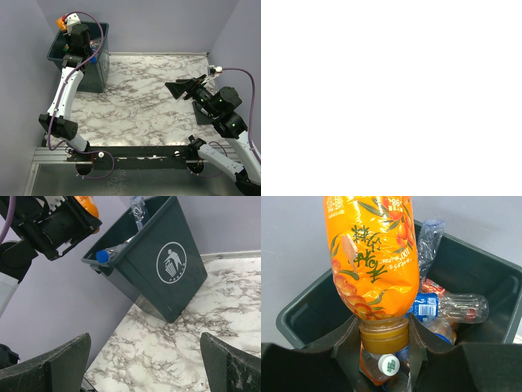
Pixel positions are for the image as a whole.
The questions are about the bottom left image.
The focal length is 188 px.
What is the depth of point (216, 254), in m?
0.82
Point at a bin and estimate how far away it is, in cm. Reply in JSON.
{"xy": [160, 268], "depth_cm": 57.9}
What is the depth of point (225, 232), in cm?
71.5
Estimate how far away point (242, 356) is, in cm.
9.3
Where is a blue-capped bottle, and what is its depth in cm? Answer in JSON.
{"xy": [103, 255], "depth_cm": 46.8}
